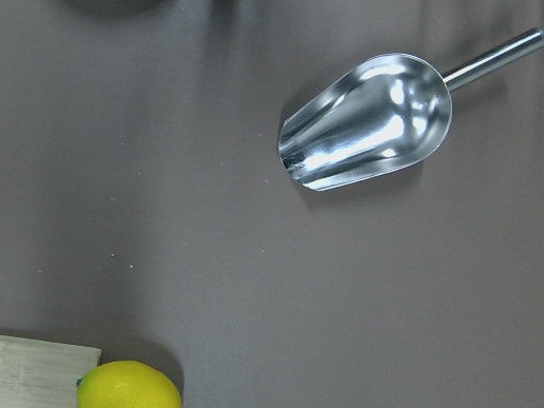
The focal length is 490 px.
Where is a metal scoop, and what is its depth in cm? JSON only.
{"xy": [382, 118], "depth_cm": 42.5}
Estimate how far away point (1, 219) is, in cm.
42.7
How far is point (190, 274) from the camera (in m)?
0.43
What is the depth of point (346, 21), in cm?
45.8
